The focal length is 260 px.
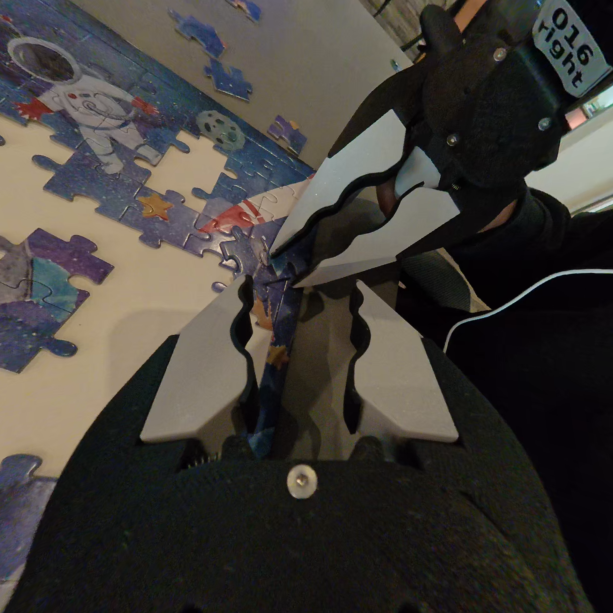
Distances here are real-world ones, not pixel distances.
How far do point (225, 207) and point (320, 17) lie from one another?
33.8cm

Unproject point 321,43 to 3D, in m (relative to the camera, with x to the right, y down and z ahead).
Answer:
(0.017, -0.306, 0.299)

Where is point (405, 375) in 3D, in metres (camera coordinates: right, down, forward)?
(0.030, 0.021, 0.078)

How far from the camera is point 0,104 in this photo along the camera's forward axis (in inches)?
4.72

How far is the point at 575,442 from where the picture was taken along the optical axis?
145 millimetres

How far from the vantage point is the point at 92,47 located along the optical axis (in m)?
0.152

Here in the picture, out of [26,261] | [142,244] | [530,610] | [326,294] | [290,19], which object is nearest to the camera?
[530,610]

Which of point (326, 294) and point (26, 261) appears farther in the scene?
point (326, 294)

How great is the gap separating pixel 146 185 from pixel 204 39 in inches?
6.07

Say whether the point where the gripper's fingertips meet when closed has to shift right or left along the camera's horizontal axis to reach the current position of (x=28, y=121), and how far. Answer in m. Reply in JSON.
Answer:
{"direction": "left", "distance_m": 0.134}

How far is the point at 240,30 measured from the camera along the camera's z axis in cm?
22.9

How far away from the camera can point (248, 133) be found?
0.195 m

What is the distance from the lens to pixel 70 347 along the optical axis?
106 millimetres

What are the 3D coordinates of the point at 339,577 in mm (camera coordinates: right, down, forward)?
(5, 41, 39)

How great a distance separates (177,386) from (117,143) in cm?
14.8

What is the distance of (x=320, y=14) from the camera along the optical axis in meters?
0.321

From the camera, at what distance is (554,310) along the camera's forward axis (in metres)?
0.199

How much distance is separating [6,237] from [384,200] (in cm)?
20.8

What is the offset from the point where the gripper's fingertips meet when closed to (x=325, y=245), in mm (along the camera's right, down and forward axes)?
(15, -34, 49)

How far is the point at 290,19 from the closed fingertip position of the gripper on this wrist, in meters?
0.325

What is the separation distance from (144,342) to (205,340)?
50 mm

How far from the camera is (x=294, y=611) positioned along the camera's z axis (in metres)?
0.036

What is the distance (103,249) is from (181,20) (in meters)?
0.203

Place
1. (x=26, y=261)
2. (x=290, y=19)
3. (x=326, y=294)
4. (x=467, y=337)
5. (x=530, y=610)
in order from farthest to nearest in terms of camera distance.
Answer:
(x=290, y=19), (x=467, y=337), (x=326, y=294), (x=26, y=261), (x=530, y=610)

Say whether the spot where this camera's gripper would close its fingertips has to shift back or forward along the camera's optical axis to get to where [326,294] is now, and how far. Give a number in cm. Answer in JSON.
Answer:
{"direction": "forward", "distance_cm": 3.4}

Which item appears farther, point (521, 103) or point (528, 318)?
point (528, 318)

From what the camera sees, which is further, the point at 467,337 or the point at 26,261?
the point at 467,337
